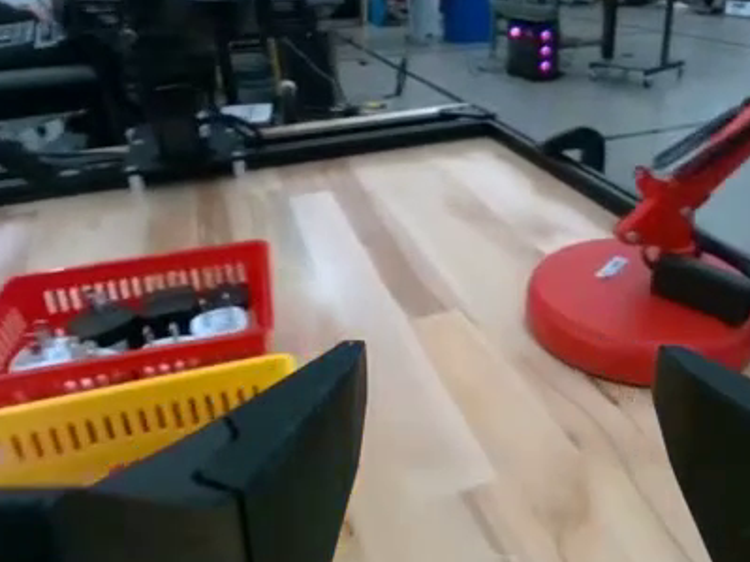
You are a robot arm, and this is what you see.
What is the two-direction offset between the gripper axis and the yellow tray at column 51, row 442?
left: 18.4 cm / down: 10.7 cm
Say the depth of the yellow tray.
26.0 cm
